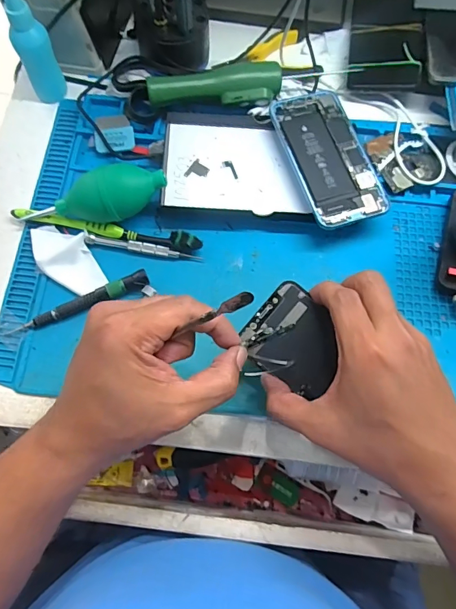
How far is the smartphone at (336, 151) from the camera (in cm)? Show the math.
Opposite edges: (300, 95), (357, 222)
True span across the view ≈ 13.5 cm
Span in the image = sqrt((357 - 300)^2 + (222 - 95)^2) = 139 px
Focal length ≈ 420 px
Depth = focal length * true span / span in the image = 420 * 13.5 / 139 = 40.8 cm
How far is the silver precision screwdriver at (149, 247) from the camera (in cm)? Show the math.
Opposite edges: (84, 236), (201, 260)
True span across the view ≈ 11.2 cm
Span in the image = sqrt((201 - 84)^2 + (260 - 236)^2) = 119 px
Depth = focal length * true span / span in the image = 420 * 11.2 / 119 = 39.5 cm
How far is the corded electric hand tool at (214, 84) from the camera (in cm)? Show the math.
Opposite edges: (146, 86), (281, 82)
True span across the view ≈ 14.0 cm
Span in the image = sqrt((281 - 146)^2 + (86 - 82)^2) = 135 px
Depth = focal length * true span / span in the image = 420 * 14.0 / 135 = 43.6 cm
